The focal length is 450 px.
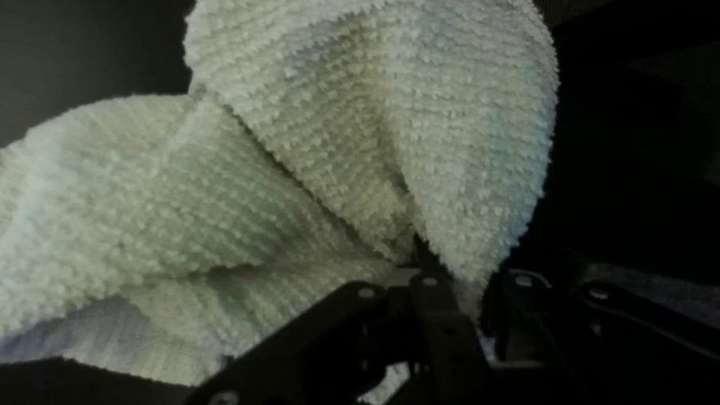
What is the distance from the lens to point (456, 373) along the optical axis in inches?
3.29

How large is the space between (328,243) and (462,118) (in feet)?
0.20

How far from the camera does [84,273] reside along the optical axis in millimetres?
127

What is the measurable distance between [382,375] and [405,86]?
8.3 centimetres

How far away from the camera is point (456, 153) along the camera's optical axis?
134 millimetres

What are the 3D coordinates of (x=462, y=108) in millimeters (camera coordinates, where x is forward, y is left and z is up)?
(133, -30, 28)

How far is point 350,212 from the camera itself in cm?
15.4

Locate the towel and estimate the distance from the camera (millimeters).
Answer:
(355, 117), 146 millimeters

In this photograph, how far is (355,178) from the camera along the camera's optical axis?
0.498ft

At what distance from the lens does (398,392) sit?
3.52 inches

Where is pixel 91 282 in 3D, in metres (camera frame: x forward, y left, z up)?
(0.128, 0.075, -0.023)

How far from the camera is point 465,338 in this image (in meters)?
0.09

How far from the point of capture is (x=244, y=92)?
0.14 meters

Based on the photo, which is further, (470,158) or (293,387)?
(470,158)

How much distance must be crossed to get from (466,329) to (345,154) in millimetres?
73

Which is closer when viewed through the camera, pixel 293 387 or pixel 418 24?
pixel 293 387

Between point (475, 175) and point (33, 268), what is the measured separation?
12.8 centimetres
